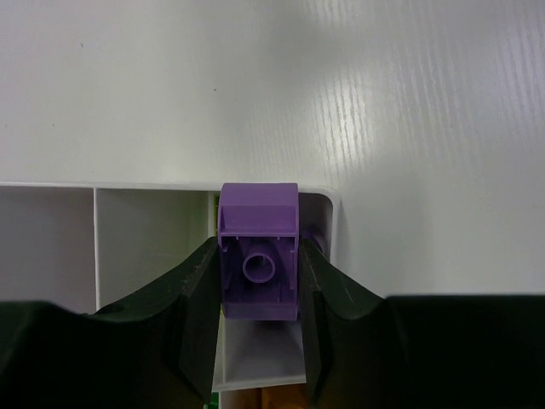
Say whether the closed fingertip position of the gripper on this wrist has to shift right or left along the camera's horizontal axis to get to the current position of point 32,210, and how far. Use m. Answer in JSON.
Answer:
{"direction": "left", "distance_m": 0.110}

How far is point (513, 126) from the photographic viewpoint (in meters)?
0.197

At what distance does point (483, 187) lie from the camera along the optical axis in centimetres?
20.4

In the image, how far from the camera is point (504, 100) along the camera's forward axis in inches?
7.76

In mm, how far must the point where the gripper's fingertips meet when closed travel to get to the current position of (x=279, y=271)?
18

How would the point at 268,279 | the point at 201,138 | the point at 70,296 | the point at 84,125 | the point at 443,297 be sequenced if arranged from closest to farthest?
the point at 443,297, the point at 268,279, the point at 70,296, the point at 201,138, the point at 84,125

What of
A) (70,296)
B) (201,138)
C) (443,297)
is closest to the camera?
(443,297)

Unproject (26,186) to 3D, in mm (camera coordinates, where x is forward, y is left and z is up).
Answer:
(135, 102, 8)

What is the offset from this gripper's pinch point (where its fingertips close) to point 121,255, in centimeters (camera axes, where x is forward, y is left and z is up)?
(0.5, 6.5, -0.5)

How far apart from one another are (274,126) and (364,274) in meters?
0.118

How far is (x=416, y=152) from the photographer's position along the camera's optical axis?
0.693ft

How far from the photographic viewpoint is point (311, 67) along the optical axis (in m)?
0.222

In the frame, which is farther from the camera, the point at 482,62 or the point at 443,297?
the point at 482,62

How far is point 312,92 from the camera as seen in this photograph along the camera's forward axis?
22.3 cm

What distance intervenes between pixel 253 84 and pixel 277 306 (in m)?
0.160

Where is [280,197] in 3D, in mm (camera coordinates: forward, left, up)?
(133, -2, 3)

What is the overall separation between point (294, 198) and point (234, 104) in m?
0.130

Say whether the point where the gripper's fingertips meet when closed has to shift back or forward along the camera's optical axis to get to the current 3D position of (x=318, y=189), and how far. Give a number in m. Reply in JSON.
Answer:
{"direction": "forward", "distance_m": 0.069}

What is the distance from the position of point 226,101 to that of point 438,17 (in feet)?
0.477

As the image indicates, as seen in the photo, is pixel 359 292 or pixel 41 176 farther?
pixel 41 176

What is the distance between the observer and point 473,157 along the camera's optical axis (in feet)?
0.668

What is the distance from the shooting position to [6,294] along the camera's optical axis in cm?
15.0

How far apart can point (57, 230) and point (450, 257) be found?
23.1 cm

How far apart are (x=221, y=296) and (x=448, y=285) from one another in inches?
6.13

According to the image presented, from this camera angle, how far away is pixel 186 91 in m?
0.245

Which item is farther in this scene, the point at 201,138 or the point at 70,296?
the point at 201,138

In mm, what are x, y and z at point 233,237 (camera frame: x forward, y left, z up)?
(132, 17, -13)
